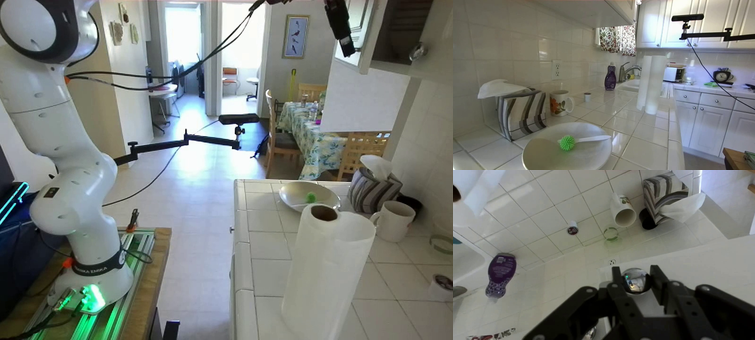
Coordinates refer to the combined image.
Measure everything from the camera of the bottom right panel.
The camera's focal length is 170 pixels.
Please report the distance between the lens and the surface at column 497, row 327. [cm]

75.2 centimeters from the camera.

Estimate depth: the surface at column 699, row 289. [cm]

Depth: 11.9 centimeters.

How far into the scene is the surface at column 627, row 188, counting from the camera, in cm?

The surface at column 627, row 188 sits about 64.8 centimeters away.

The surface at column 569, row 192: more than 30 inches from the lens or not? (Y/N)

N

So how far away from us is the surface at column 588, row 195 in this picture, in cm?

Maybe 64.4 centimeters.

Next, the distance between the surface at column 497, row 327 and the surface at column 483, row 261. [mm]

Roughly 318 millimeters in a straight line.

